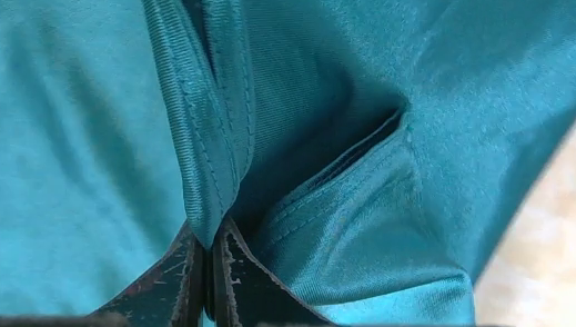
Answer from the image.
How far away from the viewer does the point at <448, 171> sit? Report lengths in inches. 8.7 in, roughly.
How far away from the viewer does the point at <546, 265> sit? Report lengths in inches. 10.2 in, roughly.
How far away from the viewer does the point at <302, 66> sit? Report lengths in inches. 7.5 in, roughly.
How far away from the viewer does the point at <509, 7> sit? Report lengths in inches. 7.4 in, roughly.
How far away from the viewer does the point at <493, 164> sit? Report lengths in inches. 8.8 in, roughly.
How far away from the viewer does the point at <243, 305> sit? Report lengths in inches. 3.1 in, roughly.
